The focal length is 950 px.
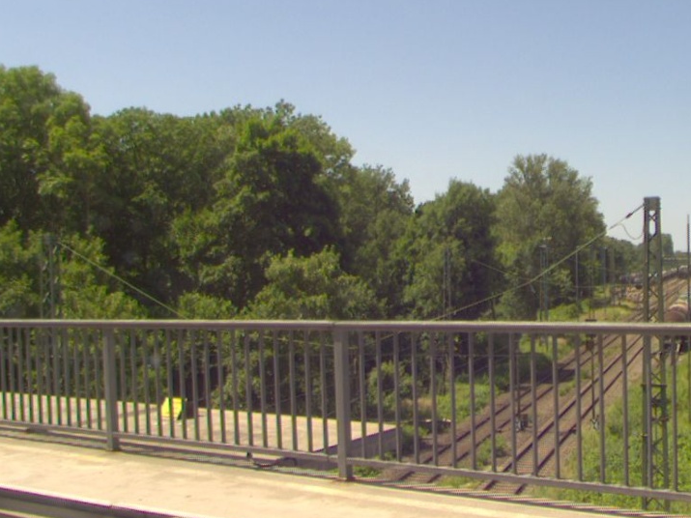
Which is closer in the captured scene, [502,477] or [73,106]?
[502,477]

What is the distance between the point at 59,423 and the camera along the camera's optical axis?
888 centimetres

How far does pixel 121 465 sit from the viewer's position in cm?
701

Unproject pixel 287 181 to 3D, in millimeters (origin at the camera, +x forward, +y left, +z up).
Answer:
(70499, 4064, 5394)

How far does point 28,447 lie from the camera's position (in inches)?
314

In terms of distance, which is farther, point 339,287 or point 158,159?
point 158,159

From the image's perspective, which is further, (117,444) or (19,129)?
(19,129)

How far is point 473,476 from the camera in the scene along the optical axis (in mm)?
44244

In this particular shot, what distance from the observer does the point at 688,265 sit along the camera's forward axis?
167 feet

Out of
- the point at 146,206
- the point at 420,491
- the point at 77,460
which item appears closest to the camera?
the point at 77,460

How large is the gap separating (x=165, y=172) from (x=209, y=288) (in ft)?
34.0

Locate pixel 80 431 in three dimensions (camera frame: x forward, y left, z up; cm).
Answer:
(786, 210, -134)

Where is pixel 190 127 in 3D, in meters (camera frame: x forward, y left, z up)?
(74.34, 11.53, 9.60)

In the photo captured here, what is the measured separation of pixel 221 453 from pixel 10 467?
1.53 m

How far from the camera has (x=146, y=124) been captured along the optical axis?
247ft

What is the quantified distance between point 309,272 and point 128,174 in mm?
34865

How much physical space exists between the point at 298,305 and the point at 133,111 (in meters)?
31.6

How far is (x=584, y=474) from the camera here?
39.9m

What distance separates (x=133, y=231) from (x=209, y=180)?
7027mm

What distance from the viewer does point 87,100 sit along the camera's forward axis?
70717 millimetres

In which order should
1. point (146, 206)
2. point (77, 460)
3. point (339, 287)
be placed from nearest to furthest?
point (77, 460)
point (339, 287)
point (146, 206)

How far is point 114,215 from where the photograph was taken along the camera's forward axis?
81083 mm

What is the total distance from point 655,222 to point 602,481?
784 inches
